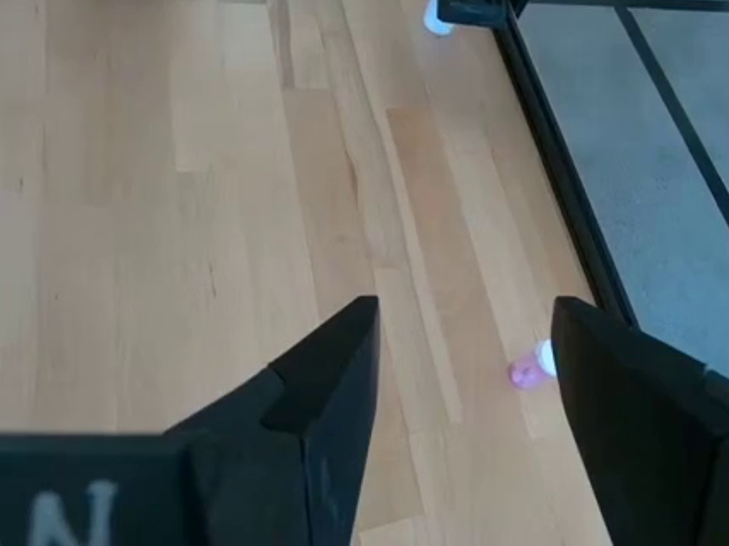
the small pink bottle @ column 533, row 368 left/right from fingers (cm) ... right by 8.8
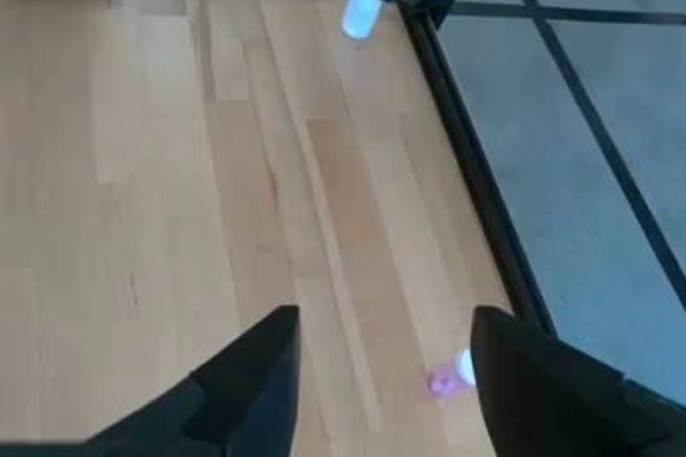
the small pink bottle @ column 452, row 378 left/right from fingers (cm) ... right by 8.6
